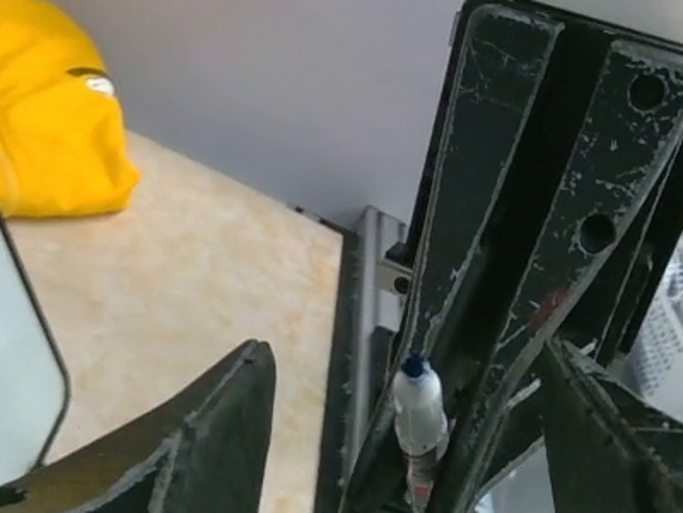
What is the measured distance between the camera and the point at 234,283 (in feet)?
2.19

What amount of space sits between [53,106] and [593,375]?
0.60 meters

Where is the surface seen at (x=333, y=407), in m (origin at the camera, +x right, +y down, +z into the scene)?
(-0.005, 0.124, 0.609)

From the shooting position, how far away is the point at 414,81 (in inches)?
30.60

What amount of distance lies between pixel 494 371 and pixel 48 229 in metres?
0.51

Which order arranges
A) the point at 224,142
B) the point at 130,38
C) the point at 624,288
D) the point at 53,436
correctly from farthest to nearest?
the point at 224,142 > the point at 130,38 > the point at 53,436 > the point at 624,288

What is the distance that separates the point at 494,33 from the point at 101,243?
0.50 m

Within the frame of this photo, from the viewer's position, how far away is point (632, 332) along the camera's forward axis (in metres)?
0.20

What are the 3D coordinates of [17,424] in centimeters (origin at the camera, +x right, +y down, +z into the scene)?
(-16.9, 8.8, 40.0)

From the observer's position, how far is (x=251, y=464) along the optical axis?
126mm

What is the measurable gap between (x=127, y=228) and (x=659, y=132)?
549 mm

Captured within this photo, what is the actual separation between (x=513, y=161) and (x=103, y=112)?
56.1 centimetres

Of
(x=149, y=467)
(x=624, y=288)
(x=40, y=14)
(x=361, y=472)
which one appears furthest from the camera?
(x=40, y=14)

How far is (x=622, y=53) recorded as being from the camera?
15.8cm

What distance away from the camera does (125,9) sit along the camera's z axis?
75.6cm

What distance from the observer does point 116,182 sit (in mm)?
636

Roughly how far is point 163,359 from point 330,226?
0.36 metres

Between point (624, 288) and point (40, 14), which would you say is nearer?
point (624, 288)

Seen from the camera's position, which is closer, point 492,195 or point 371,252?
point 492,195

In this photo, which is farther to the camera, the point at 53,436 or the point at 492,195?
the point at 53,436

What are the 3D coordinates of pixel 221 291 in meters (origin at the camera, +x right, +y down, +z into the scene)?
(-0.102, 0.030, 0.645)

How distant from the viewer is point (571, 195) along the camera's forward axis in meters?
0.16

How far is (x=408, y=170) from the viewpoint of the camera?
83.6 centimetres
